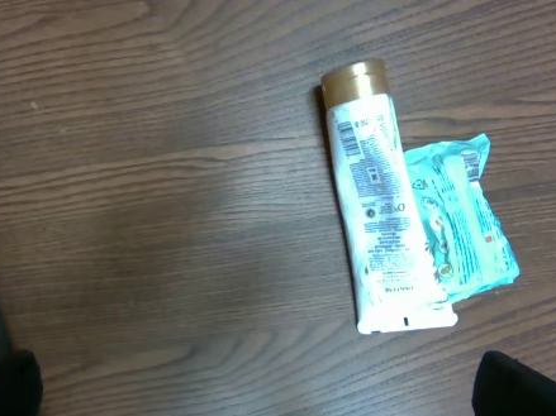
### If a tracker's offset is estimated x minus true x (rightward positive), and it put the estimate on the gold cap at (356, 81) when the truth was the teal packet at (469, 245), is the offset positive or negative?
negative

### Tapping the gold cap at (356, 81) on its left side as the camera sees it: will that move the gold cap at (356, 81) away from the teal packet at (469, 245)?
no

### A graduated filter darkens the photo progressively toward its top edge. Which of the gold cap at (356, 81) or the teal packet at (469, 245) gets darkened more?
the gold cap

